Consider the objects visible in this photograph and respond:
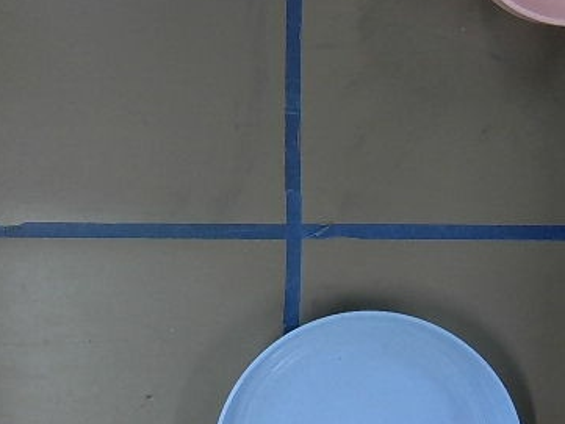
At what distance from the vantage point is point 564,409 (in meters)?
0.484

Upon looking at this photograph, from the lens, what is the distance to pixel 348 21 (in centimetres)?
47.0

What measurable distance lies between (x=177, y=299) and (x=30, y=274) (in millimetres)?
97

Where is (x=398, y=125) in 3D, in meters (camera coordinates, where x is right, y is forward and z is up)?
(0.075, 0.473, 0.056)

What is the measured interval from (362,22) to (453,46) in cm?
6.1

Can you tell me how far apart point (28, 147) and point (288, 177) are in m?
0.169

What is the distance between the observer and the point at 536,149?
0.475 metres

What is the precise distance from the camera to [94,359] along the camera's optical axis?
480 millimetres

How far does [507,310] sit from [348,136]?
156mm

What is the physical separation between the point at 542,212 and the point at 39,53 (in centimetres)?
34.2

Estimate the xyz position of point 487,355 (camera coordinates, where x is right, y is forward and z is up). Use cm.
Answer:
(13.6, 48.2, -9.6)

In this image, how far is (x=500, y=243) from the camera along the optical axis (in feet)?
1.567

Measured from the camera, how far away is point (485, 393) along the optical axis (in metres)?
0.467

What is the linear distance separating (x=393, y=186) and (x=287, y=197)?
0.070 meters

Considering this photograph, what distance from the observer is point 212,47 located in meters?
0.470

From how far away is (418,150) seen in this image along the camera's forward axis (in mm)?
474

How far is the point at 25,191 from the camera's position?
1.555 ft

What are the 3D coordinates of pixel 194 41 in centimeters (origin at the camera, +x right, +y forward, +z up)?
(-5.6, 47.0, 11.0)
